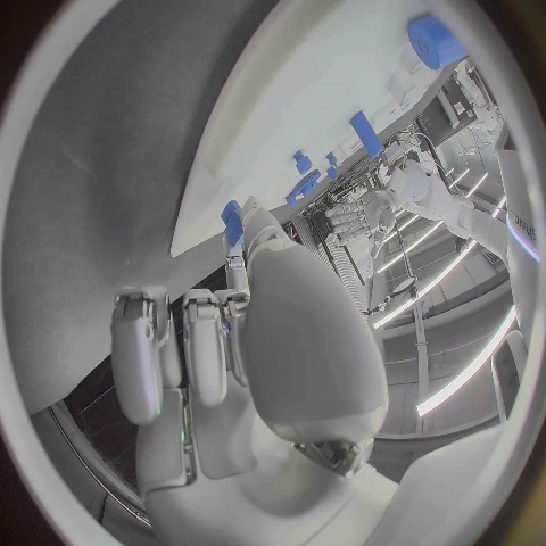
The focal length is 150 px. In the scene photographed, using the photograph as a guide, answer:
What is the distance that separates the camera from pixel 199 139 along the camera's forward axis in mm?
70

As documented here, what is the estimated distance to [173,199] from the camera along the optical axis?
97mm

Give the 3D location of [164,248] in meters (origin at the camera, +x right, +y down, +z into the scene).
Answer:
(-0.112, -0.021, 0.142)

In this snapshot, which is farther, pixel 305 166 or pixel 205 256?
pixel 205 256

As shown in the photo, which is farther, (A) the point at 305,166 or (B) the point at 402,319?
(B) the point at 402,319

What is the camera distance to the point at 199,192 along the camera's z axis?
10.4 cm

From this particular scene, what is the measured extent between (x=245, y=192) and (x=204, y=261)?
189 millimetres

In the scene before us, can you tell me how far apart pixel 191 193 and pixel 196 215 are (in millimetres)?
32

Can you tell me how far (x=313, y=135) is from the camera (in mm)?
105

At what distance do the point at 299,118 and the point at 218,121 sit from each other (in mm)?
49

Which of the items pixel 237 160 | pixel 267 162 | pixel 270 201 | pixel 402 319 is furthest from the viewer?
pixel 402 319

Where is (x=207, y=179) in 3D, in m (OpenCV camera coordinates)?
(-0.043, -0.054, 0.097)

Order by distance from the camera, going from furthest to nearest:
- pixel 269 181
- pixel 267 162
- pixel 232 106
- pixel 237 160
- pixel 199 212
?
pixel 269 181 → pixel 199 212 → pixel 267 162 → pixel 237 160 → pixel 232 106

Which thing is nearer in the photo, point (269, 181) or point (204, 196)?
point (204, 196)

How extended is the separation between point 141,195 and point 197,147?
0.135ft

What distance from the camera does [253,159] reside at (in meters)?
0.09

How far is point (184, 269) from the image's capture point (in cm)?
25.4

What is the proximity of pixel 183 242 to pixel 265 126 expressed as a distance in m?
0.14

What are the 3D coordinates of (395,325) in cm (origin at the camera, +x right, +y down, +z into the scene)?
(312.8, 103.8, 292.5)

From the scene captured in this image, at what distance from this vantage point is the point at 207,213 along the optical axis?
0.466ft

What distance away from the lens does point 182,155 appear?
0.07 metres

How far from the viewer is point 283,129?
7.7 cm

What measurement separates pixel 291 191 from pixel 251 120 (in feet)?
0.82
